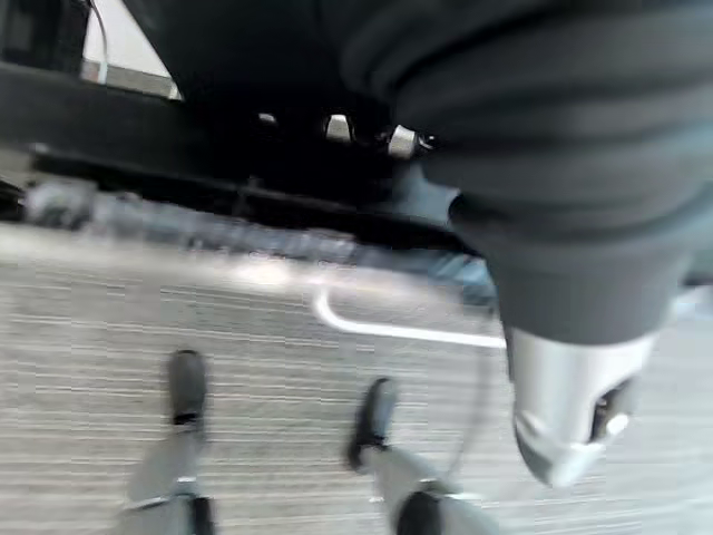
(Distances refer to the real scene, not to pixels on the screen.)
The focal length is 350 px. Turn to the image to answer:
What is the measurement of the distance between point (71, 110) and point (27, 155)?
2.8cm

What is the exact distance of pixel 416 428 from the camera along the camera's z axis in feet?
2.453

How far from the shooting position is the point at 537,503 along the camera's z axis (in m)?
0.845

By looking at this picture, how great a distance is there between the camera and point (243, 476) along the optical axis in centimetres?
66.3

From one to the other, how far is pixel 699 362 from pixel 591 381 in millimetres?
1131

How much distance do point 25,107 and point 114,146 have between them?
38mm

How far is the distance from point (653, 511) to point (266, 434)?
3.630 feet

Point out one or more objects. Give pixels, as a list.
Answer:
- handle (390, 328)

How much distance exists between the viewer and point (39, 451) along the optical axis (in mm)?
578

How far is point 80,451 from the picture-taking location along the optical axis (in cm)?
59.2

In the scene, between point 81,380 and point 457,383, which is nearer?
point 81,380

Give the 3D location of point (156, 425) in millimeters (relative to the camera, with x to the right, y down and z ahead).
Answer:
(-368, 246, 619)

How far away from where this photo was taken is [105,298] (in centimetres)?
58.6

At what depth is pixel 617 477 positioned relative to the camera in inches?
36.08

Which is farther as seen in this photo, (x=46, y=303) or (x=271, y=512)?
(x=271, y=512)

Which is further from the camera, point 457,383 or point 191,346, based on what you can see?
point 457,383

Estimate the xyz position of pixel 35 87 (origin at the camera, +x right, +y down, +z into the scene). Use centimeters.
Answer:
(-14.8, -9.1, 15.3)

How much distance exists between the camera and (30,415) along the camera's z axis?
570 mm
